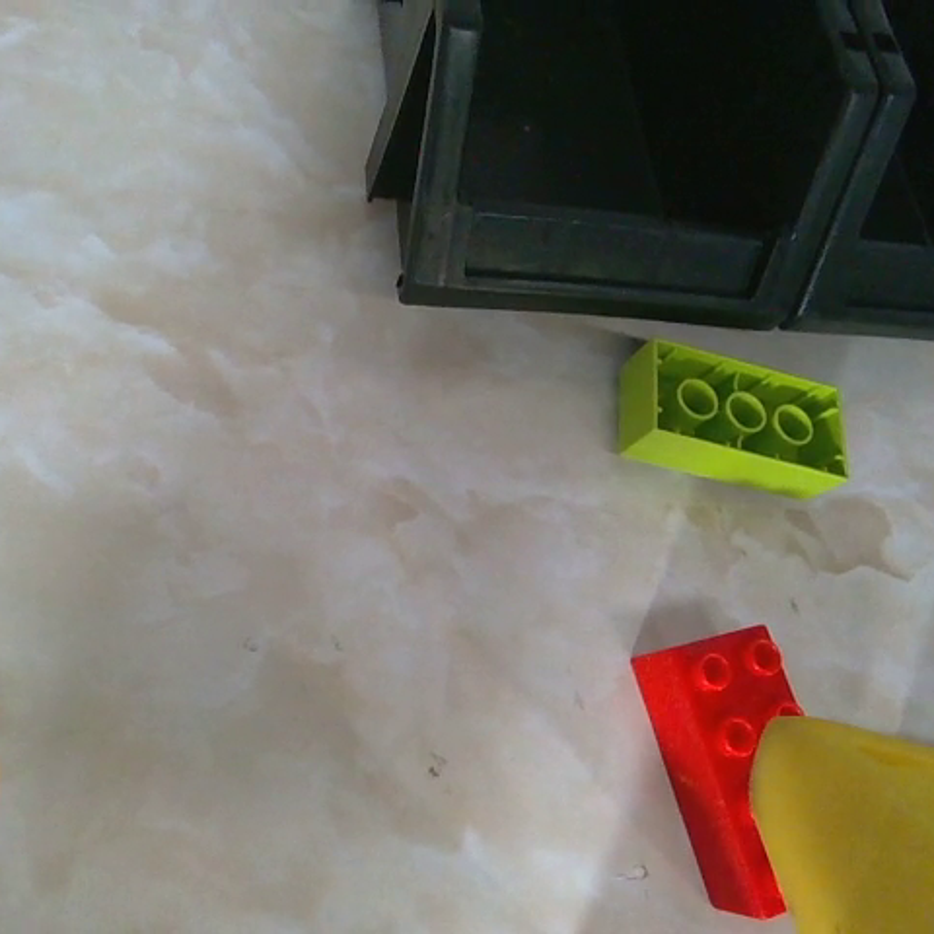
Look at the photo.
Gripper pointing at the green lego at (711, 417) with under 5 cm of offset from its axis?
no

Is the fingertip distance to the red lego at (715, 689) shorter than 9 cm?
no

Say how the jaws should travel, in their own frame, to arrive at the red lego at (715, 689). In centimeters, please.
8.4 cm to the right, 5.8 cm down and 7.6 cm forward

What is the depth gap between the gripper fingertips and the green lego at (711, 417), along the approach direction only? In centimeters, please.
13.6 cm

